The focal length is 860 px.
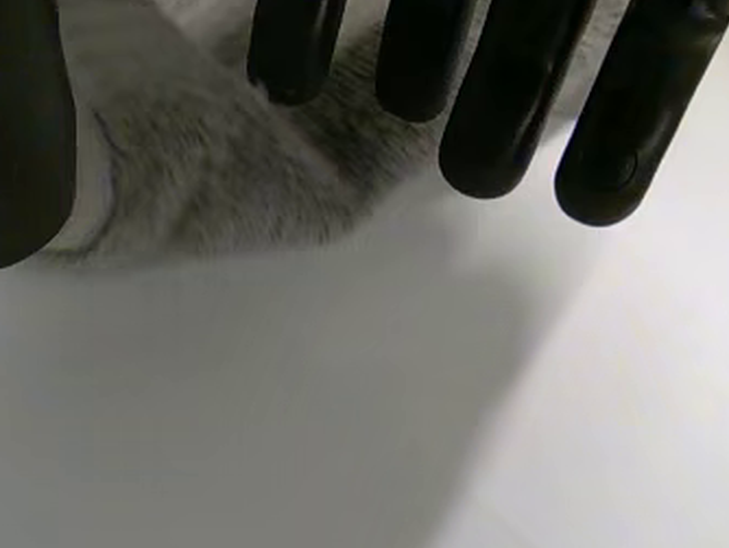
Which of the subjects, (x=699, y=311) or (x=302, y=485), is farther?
(x=699, y=311)

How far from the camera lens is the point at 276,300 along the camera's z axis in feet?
0.95

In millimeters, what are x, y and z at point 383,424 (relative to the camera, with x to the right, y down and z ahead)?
(6, 49, 283)

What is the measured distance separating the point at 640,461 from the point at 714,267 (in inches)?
4.68

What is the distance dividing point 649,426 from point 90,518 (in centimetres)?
20.6

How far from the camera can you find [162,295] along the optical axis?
27.4cm

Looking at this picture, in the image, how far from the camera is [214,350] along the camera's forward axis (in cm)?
27.1

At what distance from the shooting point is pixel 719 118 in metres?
0.46

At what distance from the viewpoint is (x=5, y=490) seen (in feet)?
0.74

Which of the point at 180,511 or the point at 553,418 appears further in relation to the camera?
the point at 553,418

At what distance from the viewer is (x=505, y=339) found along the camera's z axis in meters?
0.32

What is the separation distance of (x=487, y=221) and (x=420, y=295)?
0.179 feet

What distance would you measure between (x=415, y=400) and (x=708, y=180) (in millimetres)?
220

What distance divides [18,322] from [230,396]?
6.7cm

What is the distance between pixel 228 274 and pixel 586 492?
144 mm

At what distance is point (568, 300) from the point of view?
34.8 cm

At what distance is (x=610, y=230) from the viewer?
1.250 ft

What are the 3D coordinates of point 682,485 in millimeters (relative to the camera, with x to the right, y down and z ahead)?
(116, 77, 321)

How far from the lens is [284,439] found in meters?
0.27

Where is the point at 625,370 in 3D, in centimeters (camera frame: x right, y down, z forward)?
(10.1, 3.7, 34.0)
